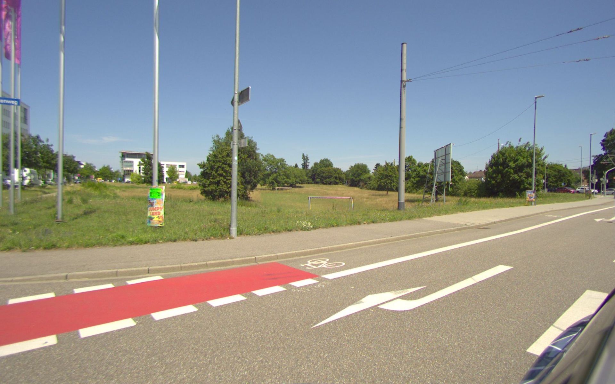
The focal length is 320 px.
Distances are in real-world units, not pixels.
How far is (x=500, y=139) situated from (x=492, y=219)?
62.1 metres

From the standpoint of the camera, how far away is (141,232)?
8.89m

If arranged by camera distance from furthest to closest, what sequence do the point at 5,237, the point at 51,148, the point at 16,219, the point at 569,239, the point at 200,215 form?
the point at 51,148
the point at 200,215
the point at 16,219
the point at 569,239
the point at 5,237

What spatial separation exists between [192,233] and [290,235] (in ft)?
8.89

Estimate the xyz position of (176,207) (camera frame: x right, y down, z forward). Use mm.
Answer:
(-7219, 1047, 18027)

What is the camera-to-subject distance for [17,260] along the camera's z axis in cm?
617

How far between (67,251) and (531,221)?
17.7m

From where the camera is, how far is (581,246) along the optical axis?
8.36m

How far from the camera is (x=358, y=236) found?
9322mm

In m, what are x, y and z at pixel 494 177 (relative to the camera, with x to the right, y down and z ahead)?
(38.16, -2.16, 63.60)

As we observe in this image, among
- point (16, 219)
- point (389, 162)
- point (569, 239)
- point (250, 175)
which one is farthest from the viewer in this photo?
point (389, 162)

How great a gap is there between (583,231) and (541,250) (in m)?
5.68

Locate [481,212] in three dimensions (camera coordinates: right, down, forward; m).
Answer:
(10.02, 1.30, 17.89)

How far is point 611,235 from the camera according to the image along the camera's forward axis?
10.5 meters

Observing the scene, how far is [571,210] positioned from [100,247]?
26485 millimetres

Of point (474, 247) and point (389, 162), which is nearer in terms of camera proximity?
point (474, 247)

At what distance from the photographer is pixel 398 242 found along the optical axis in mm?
9080

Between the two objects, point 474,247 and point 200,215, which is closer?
point 474,247

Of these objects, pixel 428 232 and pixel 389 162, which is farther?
pixel 389 162

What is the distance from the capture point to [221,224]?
10848 mm

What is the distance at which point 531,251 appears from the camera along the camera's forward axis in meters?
7.81

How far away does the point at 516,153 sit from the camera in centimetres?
6112

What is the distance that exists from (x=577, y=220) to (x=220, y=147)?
50118mm
